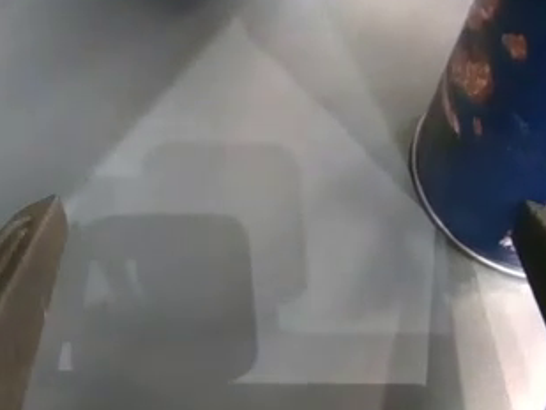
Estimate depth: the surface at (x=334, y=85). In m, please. 0.185 meters
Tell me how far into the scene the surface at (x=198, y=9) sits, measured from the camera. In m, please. 0.199 meters
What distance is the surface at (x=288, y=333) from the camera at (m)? 0.149 meters
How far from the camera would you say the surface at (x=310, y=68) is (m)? 0.188 meters
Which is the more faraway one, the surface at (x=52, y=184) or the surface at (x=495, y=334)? The surface at (x=52, y=184)
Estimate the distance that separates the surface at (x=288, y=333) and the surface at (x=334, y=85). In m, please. 0.080 meters
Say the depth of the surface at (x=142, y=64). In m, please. 0.190 meters
